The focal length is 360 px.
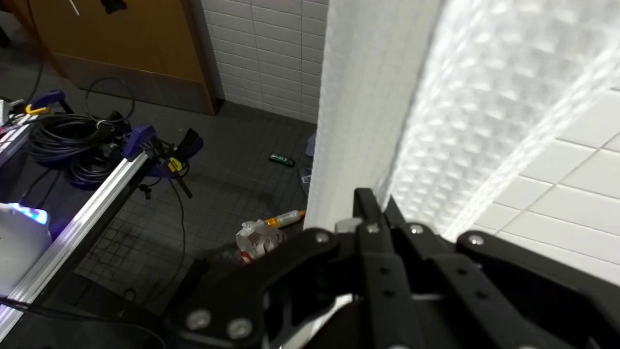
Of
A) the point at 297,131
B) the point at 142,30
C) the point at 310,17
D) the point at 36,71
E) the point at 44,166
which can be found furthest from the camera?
the point at 36,71

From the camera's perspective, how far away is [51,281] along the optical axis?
604 mm

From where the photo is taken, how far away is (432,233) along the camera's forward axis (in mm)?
125

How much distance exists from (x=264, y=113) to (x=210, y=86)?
0.331m

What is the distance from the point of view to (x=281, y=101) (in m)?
1.959

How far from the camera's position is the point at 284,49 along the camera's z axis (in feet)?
5.405

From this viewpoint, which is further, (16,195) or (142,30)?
(142,30)

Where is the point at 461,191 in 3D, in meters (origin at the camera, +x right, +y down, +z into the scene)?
(0.085, 0.009, 0.201)

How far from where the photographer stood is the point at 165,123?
6.555 feet

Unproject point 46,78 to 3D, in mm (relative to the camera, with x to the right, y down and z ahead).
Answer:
(-1592, -580, 2143)

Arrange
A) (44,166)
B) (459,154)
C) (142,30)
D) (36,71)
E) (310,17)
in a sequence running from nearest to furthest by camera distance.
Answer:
(459,154) → (44,166) → (310,17) → (142,30) → (36,71)

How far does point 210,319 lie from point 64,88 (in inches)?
99.79

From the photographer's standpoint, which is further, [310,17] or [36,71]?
[36,71]

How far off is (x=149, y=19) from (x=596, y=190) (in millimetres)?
1678

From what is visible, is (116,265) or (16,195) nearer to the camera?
(16,195)

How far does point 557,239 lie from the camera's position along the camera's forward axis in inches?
20.39

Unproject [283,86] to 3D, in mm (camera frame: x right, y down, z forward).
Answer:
(-139, -459, 1852)

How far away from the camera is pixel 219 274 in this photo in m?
1.541

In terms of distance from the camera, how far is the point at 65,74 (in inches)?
81.16

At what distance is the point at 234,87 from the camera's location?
6.488 feet

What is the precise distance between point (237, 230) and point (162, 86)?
0.907 m

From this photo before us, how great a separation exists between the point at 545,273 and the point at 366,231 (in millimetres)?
53

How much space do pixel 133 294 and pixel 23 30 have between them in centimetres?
207.9
